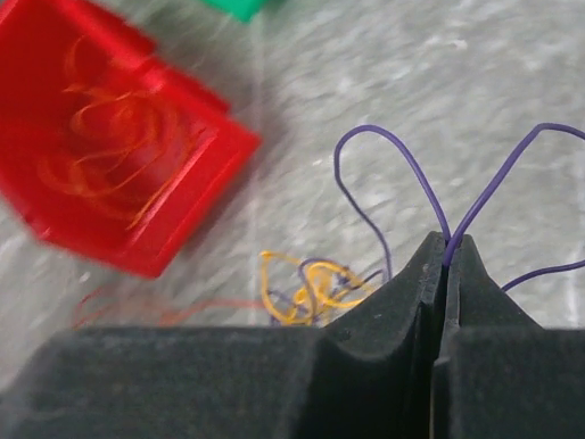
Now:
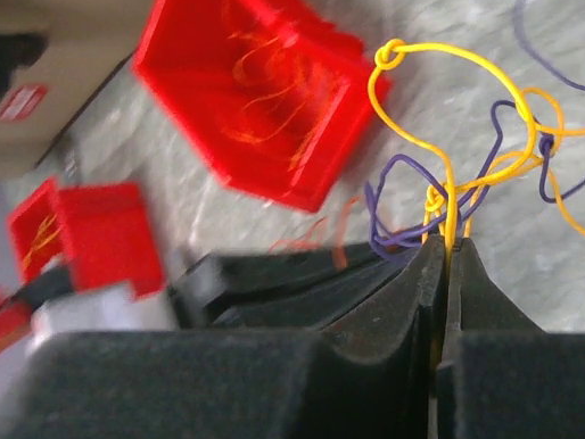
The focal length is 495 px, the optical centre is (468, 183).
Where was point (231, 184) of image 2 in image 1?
[48, 240]
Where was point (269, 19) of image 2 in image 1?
[131, 64]
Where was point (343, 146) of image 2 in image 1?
[198, 201]
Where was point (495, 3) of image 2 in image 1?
[365, 77]
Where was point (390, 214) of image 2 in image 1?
[244, 278]
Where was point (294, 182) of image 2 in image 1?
[133, 241]
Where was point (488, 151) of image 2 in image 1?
[354, 209]
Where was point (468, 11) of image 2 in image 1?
[340, 83]
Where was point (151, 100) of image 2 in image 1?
out of view
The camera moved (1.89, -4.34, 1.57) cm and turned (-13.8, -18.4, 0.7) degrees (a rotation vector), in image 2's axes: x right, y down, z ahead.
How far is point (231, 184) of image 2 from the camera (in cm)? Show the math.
Match in image 1: (48, 240)
Lens distortion: too large to triangulate
Depth ≈ 33.3 cm
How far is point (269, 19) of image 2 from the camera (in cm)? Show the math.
Match in image 1: (131, 64)
Lens distortion: small
Without the rotation = (131, 64) rotated by (13.8, 18.4, -0.7) degrees = (309, -41)
Shift in y = -41 - 19 = -60 px
Pixels from centre = -41 - 183 = -224 px
Depth = (focal length × move down - pixels from centre × move ahead) / shift = (495 × (-4.34) - (-224) × 1.57) / (-60) = (-2148.3 - (-351.68)) / (-60) = -1796.62 / (-60) = 29.9 cm
